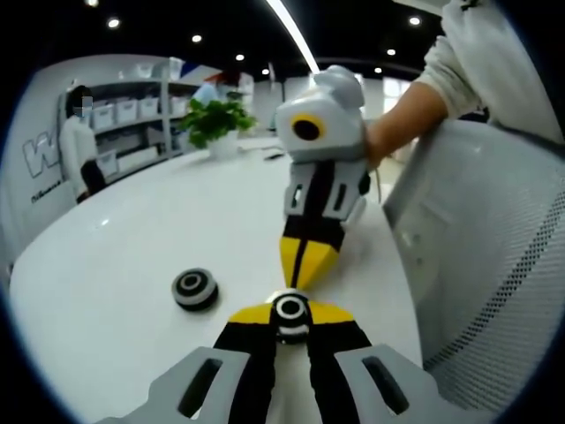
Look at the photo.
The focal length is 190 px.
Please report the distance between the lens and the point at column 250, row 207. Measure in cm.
Somewhere near 32.0cm.
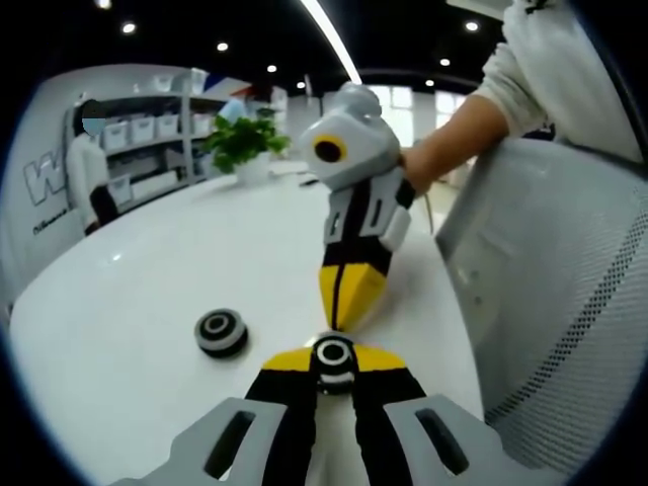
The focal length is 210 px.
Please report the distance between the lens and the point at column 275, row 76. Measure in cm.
Somewhere near 369.5cm.
